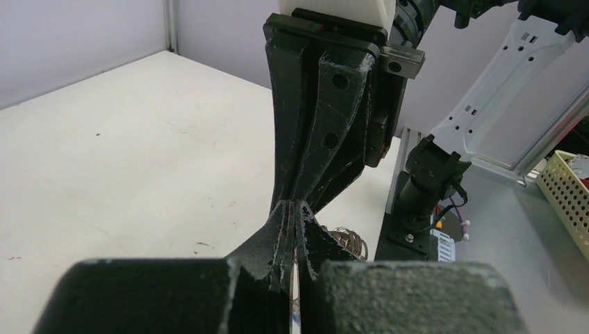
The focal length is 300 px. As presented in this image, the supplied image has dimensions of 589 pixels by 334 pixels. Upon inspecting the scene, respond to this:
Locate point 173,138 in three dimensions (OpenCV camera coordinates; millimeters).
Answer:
(-236, -60, 573)

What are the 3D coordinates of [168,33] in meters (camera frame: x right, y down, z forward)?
(-0.382, -0.402, 0.880)

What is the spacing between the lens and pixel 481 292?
0.032m

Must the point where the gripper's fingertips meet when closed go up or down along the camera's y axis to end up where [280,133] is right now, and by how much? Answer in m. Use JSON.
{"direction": "up", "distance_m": 0.039}

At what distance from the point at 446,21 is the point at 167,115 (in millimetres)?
620

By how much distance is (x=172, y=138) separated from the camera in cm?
57.0

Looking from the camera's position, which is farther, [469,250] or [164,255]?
[469,250]

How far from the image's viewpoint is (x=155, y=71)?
0.752 m

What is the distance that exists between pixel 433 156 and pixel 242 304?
477 millimetres

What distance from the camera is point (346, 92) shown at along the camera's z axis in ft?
0.446

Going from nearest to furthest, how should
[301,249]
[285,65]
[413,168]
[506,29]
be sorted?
[301,249] → [285,65] → [413,168] → [506,29]

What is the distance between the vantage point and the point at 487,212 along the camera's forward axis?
599mm

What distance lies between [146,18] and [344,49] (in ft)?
2.813

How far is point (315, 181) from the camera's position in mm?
169

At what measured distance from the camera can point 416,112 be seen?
0.766 m

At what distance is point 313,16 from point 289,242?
10.7cm

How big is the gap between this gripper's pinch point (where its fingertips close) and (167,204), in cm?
36.5

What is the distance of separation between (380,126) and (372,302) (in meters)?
0.151

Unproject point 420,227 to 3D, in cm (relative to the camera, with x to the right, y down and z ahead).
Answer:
(21.1, 10.0, 51.8)

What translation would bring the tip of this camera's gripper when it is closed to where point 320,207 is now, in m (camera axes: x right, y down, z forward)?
(0.016, 0.006, 0.051)

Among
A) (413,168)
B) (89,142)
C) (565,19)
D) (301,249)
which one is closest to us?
(301,249)

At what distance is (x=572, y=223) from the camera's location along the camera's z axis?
59.4 cm

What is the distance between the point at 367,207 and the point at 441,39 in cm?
42.1

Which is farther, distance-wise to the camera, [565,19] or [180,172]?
[180,172]

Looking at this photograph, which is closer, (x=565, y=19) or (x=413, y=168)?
(x=565, y=19)

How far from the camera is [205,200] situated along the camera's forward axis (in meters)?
0.473

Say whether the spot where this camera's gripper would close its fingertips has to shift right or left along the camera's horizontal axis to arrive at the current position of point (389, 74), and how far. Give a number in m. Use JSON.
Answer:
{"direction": "right", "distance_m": 0.048}
